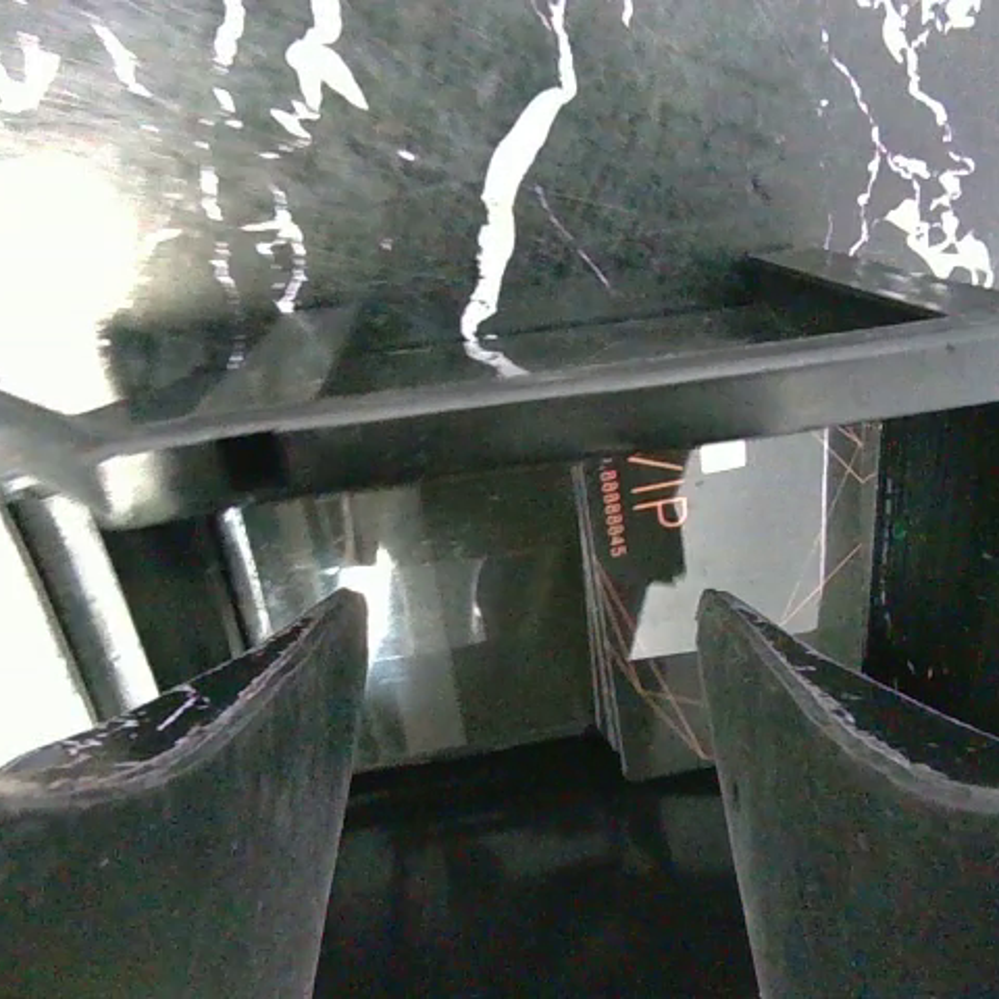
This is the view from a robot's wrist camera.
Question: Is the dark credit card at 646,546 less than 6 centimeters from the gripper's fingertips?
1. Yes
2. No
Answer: 1

